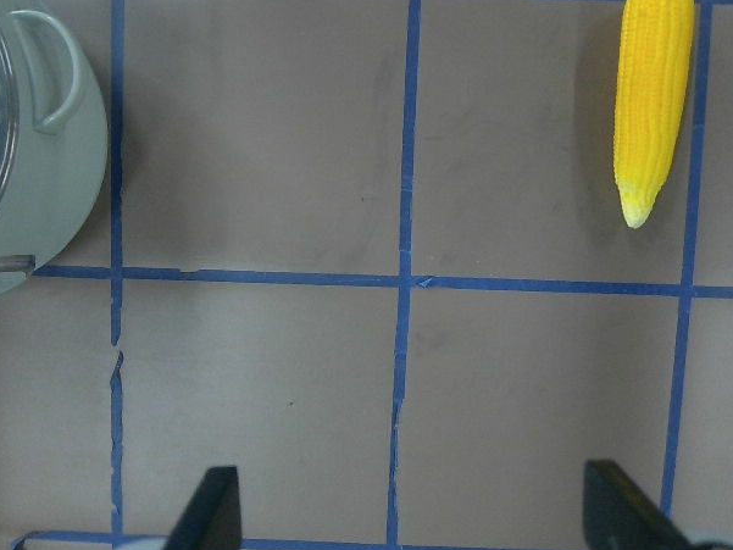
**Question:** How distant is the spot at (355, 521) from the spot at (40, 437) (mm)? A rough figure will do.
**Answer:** 286 mm

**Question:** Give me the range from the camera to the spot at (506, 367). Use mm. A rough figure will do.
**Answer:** 486 mm

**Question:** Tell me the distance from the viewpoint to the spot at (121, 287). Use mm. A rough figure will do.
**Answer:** 482 mm

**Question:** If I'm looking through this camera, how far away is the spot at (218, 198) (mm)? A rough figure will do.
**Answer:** 475 mm

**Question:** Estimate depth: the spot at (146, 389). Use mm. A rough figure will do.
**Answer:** 490 mm

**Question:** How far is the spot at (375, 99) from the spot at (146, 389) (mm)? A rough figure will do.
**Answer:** 315 mm

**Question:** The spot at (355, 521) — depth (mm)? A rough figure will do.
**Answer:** 499 mm

